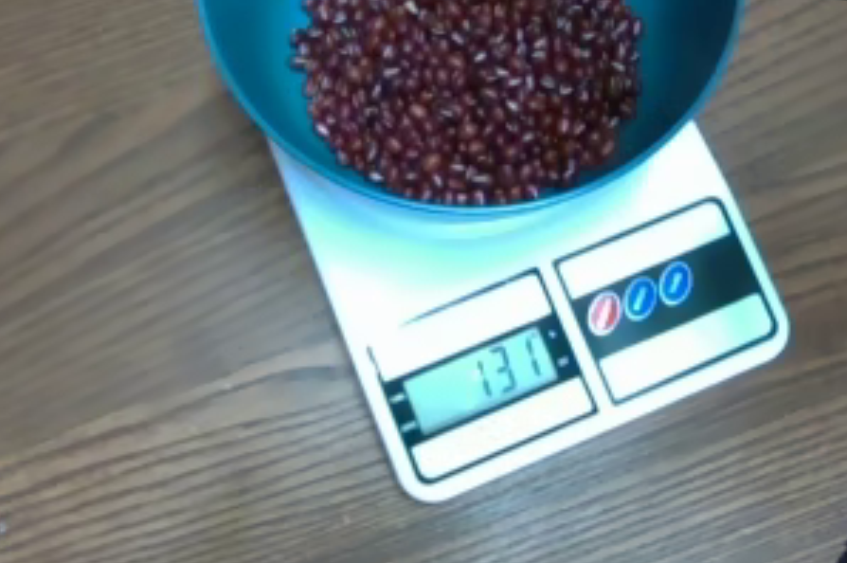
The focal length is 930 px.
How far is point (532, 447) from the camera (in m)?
0.324
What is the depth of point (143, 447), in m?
0.338
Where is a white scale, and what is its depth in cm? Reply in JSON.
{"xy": [538, 325], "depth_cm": 33.2}
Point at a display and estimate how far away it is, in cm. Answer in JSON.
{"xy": [498, 371], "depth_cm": 33.0}
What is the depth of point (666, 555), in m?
0.328
